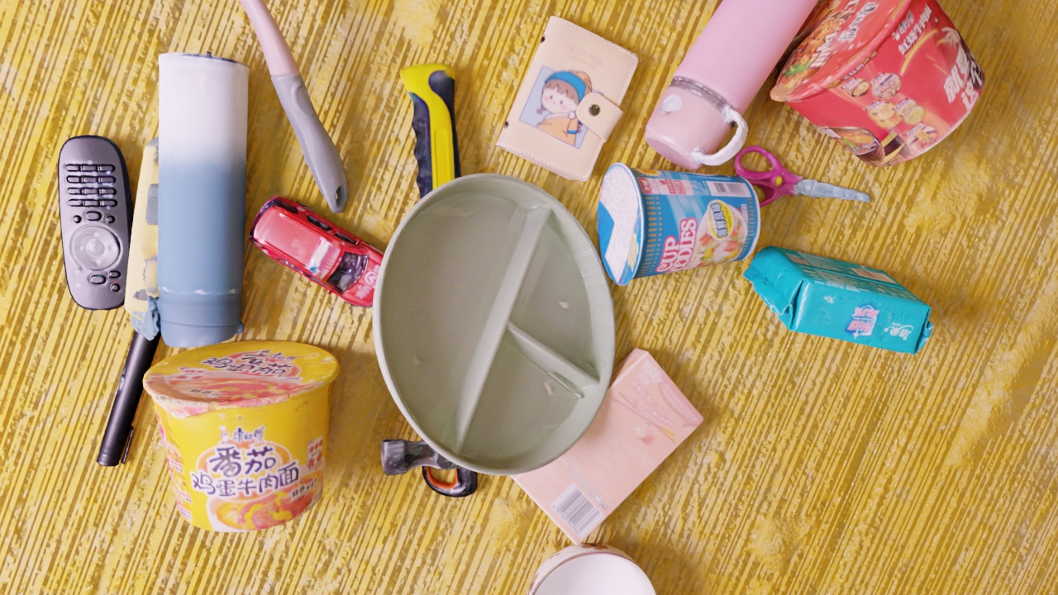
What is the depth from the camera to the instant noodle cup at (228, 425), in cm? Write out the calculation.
Opposite edges: (143, 380), (334, 380)
Real size parallel to the image plane ≈ 14.7 cm
Size in pixels = 334 − 143 = 191 px
Focal length ≈ 760 px
Distance = focal length × real size / size in pixels = 760 × 14.7 / 191 = 58.5 cm
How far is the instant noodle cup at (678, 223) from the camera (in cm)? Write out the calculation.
Opposite edges: (597, 223), (760, 223)
Real size parallel to the image plane ≈ 13.3 cm
Size in pixels = 760 − 597 = 163 px
Distance = focal length × real size / size in pixels = 760 × 13.3 / 163 = 62.0 cm
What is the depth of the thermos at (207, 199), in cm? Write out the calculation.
Opposite edges: (203, 55), (201, 346)
Real size parallel to the image plane ≈ 22.4 cm
Size in pixels = √((203 − 201)² + (346 − 55)²) = 291 px
Distance = focal length × real size / size in pixels = 760 × 22.4 / 291 = 58.5 cm
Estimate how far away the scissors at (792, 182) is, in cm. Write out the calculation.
Opposite edges: (745, 148), (868, 201)
Real size parallel to the image plane ≈ 11.7 cm
Size in pixels = √((868 − 745)² + (201 − 148)²) = 134 px
Distance = focal length × real size / size in pixels = 760 × 11.7 / 134 = 66.4 cm
